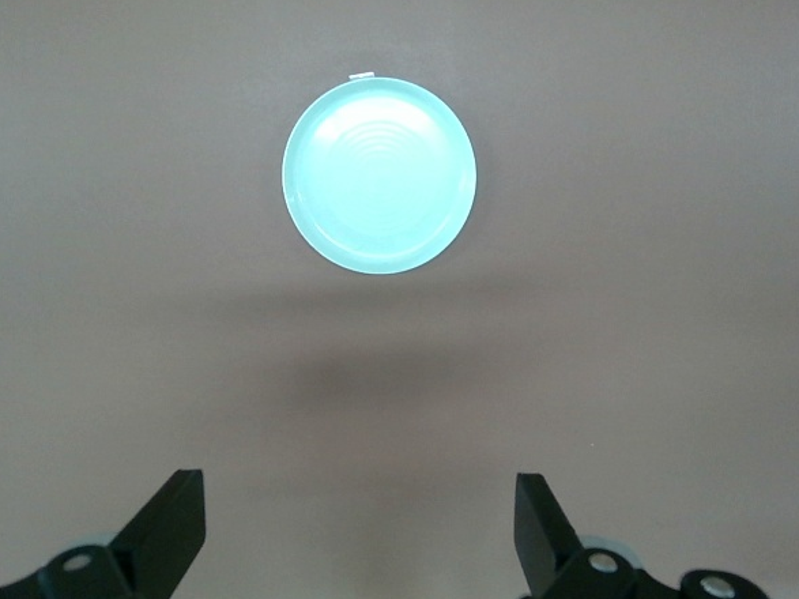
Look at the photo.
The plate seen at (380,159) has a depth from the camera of 0.514 metres.
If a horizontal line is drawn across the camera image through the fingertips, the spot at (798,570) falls below it.
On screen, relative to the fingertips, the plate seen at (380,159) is higher.
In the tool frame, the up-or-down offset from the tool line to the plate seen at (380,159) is 0.153 metres up.
